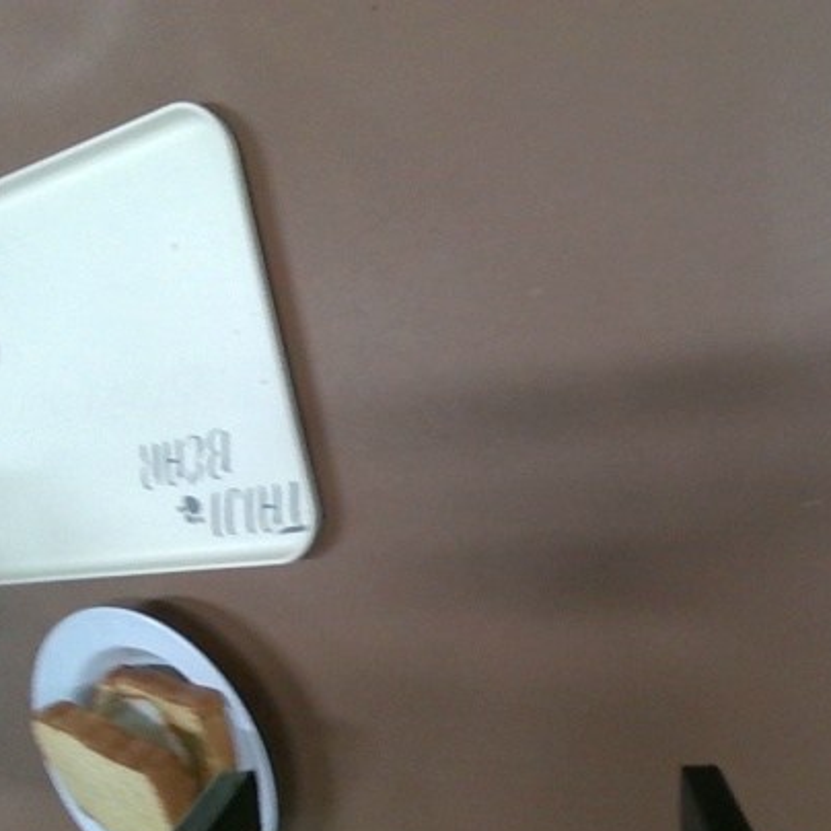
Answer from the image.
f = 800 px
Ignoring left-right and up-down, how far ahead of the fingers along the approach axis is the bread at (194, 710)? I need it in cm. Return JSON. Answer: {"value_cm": 31.3}
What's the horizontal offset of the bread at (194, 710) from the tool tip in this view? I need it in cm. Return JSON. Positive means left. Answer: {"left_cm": 18.9}
